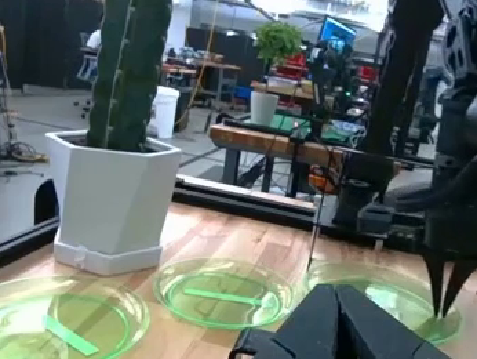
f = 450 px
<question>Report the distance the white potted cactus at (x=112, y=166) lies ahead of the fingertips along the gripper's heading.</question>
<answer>36.2 cm</answer>
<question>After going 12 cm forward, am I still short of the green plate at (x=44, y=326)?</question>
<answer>yes</answer>
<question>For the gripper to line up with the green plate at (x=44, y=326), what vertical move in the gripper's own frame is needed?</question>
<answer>down by 16.4 cm</answer>
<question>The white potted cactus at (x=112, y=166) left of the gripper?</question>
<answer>yes</answer>
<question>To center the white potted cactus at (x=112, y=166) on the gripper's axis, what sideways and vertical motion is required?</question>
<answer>left by 20.6 cm, down by 4.3 cm</answer>
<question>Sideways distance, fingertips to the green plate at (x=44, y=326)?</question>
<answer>left by 24.0 cm</answer>
